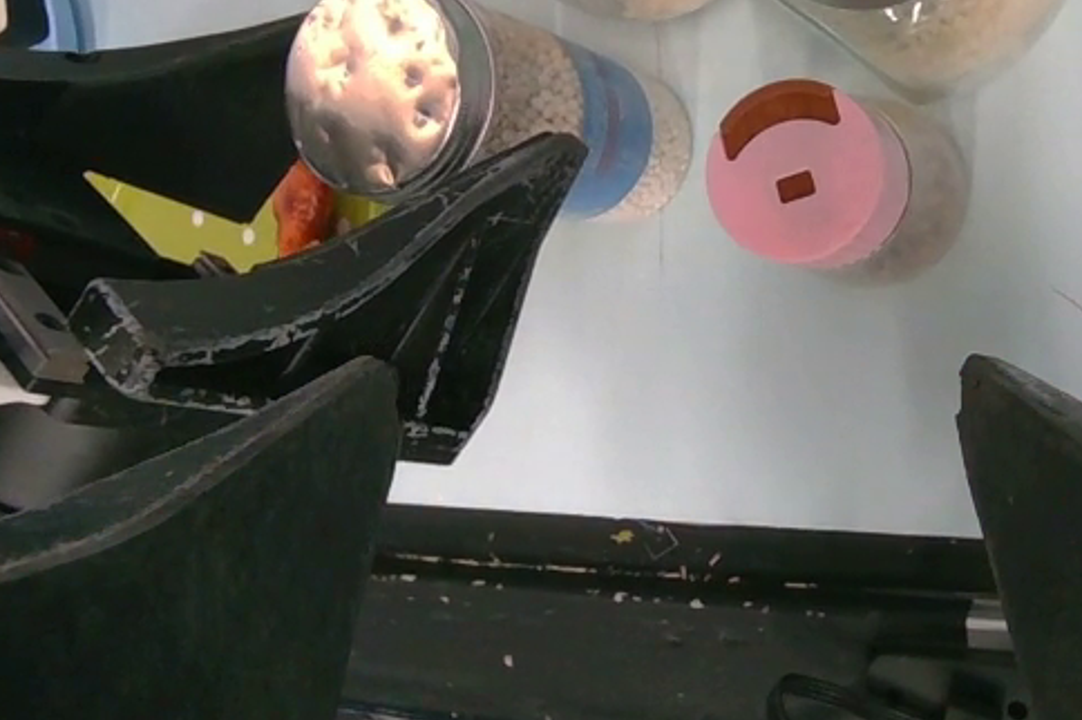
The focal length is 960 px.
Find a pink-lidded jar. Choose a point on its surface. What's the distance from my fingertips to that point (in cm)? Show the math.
Where the fingertips would meet: at (677, 378), depth ≈ 14.9 cm
Pink-lidded jar: at (834, 168), depth ≈ 23.8 cm
Ahead = object depth - fingertip depth = 23.8 - 14.9 = 8.9 cm
Right of the fingertips ≈ 3.9 cm
Down from the fingertips ≈ -4.2 cm
Distance = √(ahead² + right² + down²) = √(8.9² + 3.9² + (-4.2)²) = 10.6 cm
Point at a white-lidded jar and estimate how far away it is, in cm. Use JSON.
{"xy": [425, 79], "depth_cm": 23.4}
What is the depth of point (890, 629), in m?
0.337
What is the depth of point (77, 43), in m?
0.491
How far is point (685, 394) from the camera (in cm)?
36.9
